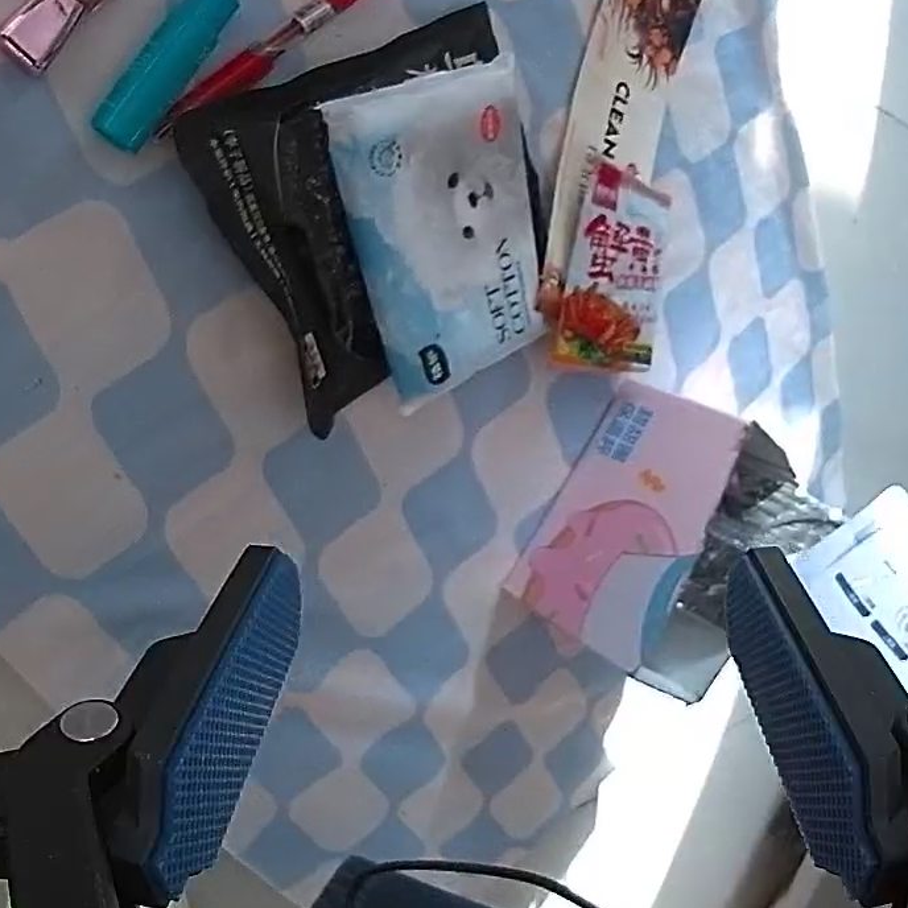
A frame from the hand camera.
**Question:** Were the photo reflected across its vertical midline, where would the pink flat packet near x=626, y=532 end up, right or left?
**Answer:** left

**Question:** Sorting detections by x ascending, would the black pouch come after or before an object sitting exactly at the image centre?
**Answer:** before

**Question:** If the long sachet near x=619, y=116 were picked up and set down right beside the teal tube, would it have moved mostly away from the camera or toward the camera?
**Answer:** toward the camera

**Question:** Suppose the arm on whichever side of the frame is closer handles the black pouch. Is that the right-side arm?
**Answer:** no

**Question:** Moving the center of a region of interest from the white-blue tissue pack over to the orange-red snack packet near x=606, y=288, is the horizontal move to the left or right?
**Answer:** right

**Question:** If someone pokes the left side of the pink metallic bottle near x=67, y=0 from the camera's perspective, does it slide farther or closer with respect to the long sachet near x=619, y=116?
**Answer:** closer

